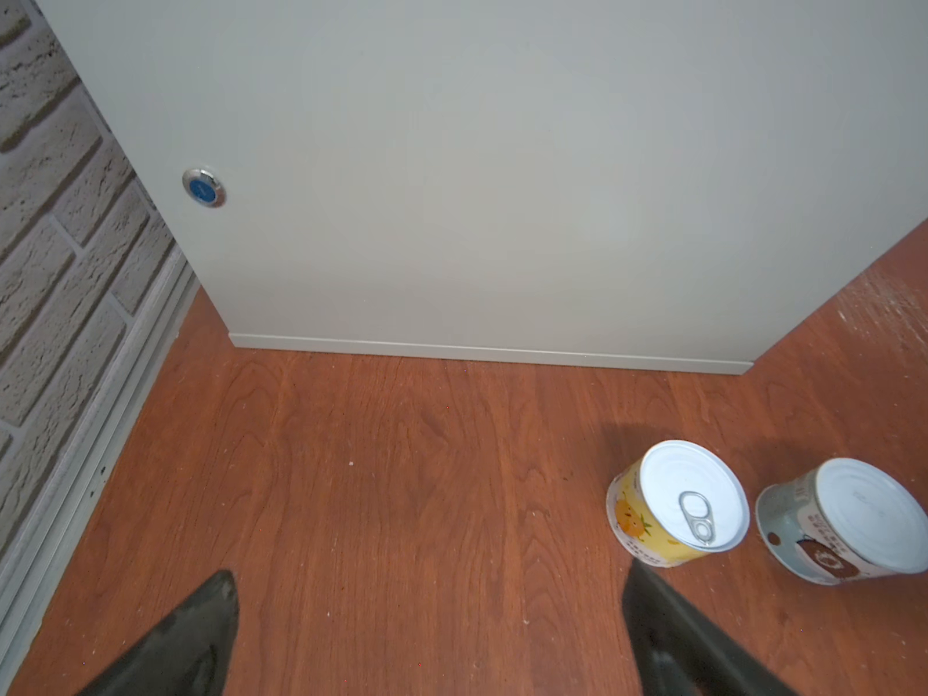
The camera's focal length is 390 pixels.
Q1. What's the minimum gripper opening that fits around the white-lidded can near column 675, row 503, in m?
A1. 0.09 m

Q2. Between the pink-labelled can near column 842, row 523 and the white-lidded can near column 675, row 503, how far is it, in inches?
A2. 5 in

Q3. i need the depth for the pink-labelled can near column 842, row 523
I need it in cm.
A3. 28 cm

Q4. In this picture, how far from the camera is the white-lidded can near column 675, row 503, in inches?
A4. 11 in

